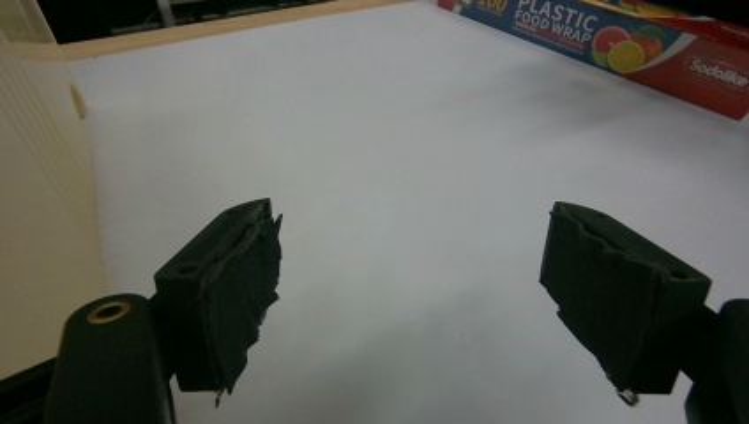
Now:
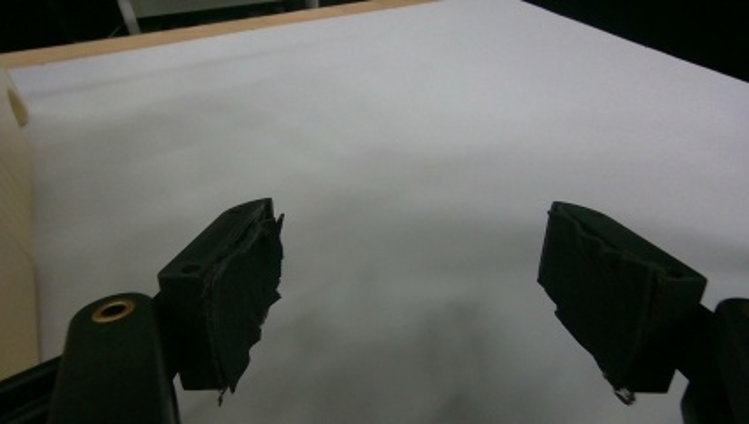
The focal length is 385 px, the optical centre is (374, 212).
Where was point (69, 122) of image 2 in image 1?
[122, 115]
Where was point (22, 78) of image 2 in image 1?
[78, 71]
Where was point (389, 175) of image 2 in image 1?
[432, 173]
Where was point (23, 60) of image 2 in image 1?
[77, 54]
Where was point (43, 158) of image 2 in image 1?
[101, 150]
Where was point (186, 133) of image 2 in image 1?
[232, 127]
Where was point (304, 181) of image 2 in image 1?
[349, 177]
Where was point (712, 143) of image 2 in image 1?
out of view
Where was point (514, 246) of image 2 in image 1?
hidden
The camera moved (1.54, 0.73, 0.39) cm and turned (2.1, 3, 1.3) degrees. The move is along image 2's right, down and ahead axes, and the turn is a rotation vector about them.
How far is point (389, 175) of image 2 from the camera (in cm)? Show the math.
Same point in image 1: (432, 173)
Lens distortion: small
Without the rotation = (432, 173) rotated by (-2.1, -3, -1.3) degrees = (411, 186)
Shift in x = 411 - 389 = 22 px
Pixels from centre = 411 - 374 = 37 px
Depth = (focal length · move right - pixels from centre · move ahead) / shift = (385 · 1.54 - 37 · 0.39) / 22 = (592.9 - 14.43) / 22 = 578.47 / 22 = 26.3 cm
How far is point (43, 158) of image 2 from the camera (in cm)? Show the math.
Same point in image 1: (101, 150)
Lens distortion: small
Without the rotation = (101, 150) rotated by (-2.1, -3, -1.3) degrees = (70, 169)
Shift in x = 70 - 43 = 27 px
Pixels from centre = 70 - 374 = -304 px
Depth = (focal length · move right - pixels from centre · move ahead) / shift = (385 · 1.54 - (-304) · 0.39) / 27 = (592.9 - (-118.56)) / 27 = 711.46 / 27 = 26.4 cm
